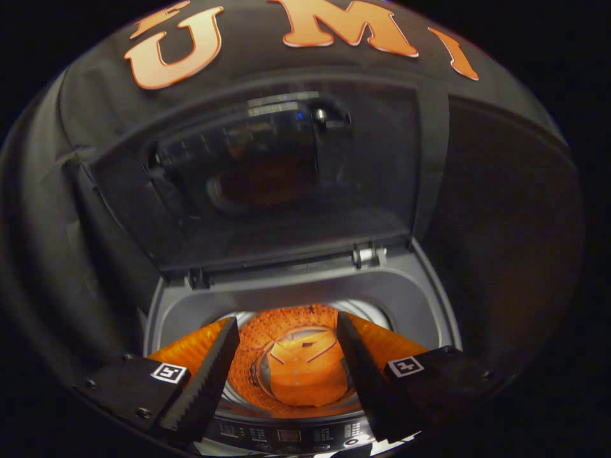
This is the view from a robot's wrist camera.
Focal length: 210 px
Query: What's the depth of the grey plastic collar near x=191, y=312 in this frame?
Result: about 24.0 centimeters
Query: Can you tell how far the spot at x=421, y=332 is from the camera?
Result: about 18.0 centimeters
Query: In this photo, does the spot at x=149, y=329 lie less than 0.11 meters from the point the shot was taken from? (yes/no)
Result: no
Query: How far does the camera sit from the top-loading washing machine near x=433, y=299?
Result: about 19.2 centimeters
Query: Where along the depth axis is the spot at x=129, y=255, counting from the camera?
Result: about 47.6 centimeters
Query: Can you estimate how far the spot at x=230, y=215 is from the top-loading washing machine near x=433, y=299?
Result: about 27.7 centimeters
